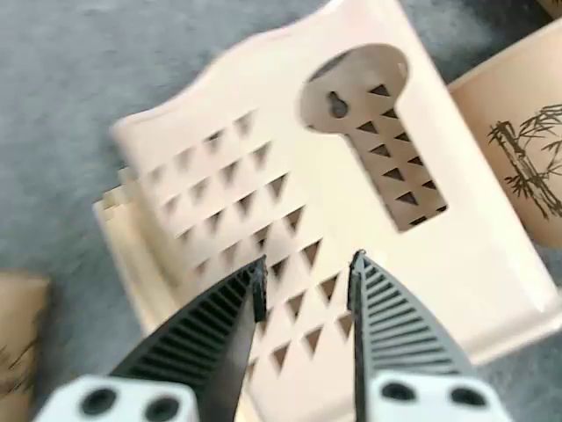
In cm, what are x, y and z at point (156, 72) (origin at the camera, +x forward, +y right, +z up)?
(25.6, -8.0, 8.8)

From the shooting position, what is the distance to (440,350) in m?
0.085

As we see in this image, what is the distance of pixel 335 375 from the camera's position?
0.177 meters

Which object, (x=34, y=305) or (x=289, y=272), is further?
(x=34, y=305)

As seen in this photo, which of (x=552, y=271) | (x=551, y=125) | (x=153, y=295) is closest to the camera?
(x=551, y=125)

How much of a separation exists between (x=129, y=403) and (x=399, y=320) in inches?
2.42

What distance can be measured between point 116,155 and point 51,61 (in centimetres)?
8.3

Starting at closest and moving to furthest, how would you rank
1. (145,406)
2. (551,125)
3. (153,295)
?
1. (145,406)
2. (551,125)
3. (153,295)

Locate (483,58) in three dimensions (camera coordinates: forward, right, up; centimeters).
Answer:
(22.1, 11.2, 8.4)

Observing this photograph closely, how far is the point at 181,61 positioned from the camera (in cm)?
25.3

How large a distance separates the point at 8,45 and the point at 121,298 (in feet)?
0.640

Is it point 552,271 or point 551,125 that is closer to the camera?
point 551,125

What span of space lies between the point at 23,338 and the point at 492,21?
32.5 cm

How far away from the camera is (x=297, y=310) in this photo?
0.181 metres

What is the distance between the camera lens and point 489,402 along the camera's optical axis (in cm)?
7.0

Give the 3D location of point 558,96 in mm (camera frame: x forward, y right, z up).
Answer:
(159, 112, 46)

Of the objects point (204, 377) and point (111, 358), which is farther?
point (111, 358)

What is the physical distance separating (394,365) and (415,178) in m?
0.121

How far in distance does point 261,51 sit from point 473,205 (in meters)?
0.118

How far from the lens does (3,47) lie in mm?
277

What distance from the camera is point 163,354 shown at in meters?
0.089

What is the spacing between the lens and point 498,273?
16.7 cm

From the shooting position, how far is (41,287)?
0.251m
